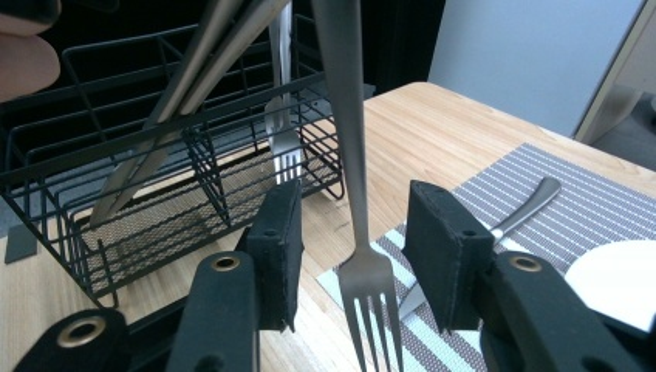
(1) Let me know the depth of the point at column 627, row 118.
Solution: about 156.3 cm
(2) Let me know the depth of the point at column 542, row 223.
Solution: about 28.9 cm
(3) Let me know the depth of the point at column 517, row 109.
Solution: about 142.3 cm
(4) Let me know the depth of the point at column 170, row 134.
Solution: about 18.8 cm
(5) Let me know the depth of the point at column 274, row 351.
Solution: about 21.1 cm
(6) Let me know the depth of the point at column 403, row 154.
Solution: about 37.3 cm
